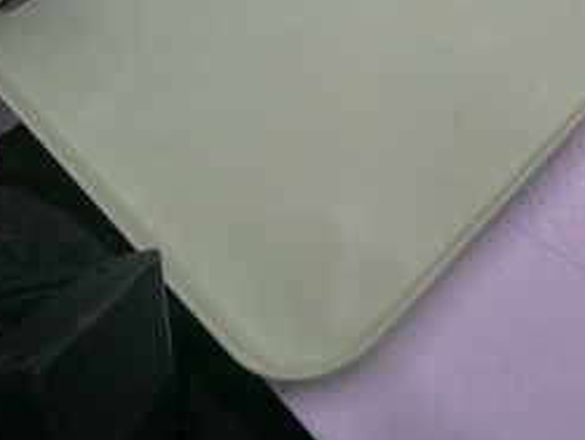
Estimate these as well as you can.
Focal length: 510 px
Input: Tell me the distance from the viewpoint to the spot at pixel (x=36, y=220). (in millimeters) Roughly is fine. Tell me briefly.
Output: 265 mm from the camera.
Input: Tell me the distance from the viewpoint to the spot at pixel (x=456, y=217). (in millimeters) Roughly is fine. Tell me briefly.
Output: 198 mm from the camera.
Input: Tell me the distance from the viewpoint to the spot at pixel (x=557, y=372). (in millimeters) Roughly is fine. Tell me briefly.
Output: 159 mm from the camera.
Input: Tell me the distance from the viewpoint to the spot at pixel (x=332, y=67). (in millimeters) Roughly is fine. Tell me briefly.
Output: 261 mm from the camera.
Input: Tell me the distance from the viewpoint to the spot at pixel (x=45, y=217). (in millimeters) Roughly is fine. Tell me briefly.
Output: 267 mm from the camera.
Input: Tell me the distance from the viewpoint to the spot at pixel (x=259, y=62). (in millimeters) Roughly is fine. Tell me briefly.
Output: 277 mm from the camera.
